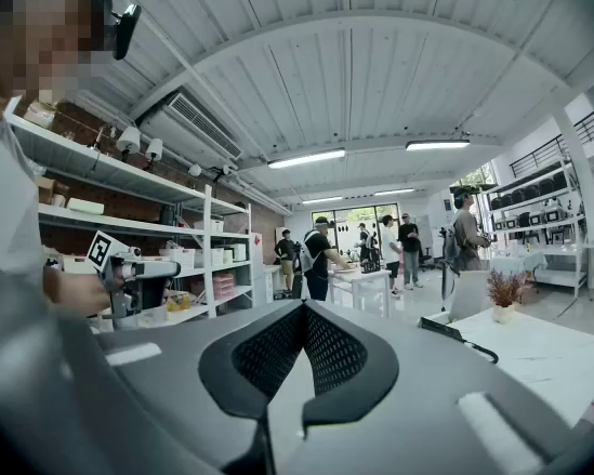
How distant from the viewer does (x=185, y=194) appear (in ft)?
5.258

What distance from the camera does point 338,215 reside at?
5518 mm

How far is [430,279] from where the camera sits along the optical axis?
3441 mm

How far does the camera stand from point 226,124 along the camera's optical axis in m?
1.877

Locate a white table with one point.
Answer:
(565, 366)

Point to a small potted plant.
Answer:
[503,295]

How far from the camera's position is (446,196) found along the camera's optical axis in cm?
455.9

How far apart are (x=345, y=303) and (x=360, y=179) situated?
3212 millimetres

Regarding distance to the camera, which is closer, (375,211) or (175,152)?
(175,152)

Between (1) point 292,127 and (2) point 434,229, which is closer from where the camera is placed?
(1) point 292,127

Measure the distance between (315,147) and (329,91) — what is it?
1.121m

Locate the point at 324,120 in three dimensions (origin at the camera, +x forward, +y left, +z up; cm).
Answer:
(193.4, -36.8, 163.5)

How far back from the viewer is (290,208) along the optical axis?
5735 mm

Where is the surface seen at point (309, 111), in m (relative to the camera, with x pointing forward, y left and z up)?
(1.764, -0.155, 1.628)

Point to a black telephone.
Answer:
[453,334]

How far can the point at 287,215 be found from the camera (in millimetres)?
5849

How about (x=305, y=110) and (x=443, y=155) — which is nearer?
(x=305, y=110)

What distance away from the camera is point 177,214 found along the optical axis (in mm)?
1968

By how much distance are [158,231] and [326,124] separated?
2460 millimetres

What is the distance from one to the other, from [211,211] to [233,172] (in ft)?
2.497
